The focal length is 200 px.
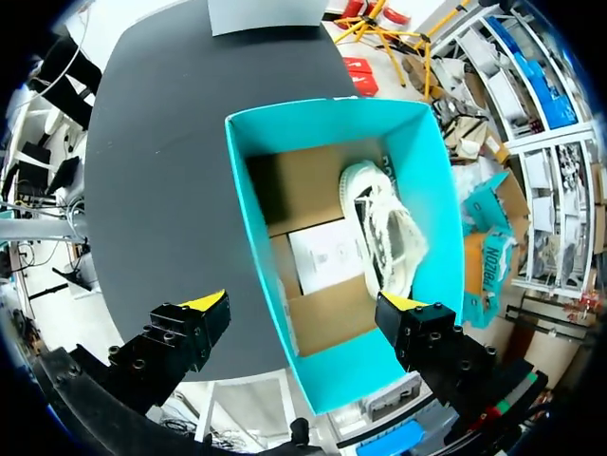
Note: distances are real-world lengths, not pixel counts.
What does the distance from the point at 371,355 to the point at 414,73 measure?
2.032m

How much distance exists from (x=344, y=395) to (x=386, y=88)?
5.872 ft

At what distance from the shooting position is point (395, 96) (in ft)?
4.100

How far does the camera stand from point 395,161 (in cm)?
33.9

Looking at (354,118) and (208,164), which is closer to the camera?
(354,118)

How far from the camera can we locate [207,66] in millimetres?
298

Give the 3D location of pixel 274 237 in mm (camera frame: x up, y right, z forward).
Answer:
(-21, -51, 335)

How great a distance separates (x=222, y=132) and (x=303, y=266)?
28.1 cm

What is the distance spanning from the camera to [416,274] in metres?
0.339

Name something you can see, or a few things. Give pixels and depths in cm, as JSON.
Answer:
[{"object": "shoe", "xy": [384, 233], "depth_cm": 27.1}]

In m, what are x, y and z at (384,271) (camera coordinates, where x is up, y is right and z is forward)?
(-0.067, 0.117, 0.274)

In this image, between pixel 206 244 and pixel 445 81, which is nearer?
pixel 206 244

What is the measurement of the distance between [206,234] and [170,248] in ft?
0.255

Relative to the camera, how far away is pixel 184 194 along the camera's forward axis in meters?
0.301

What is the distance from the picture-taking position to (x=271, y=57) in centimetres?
32.7

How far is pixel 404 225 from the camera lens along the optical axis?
0.296 meters

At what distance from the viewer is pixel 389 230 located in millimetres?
318
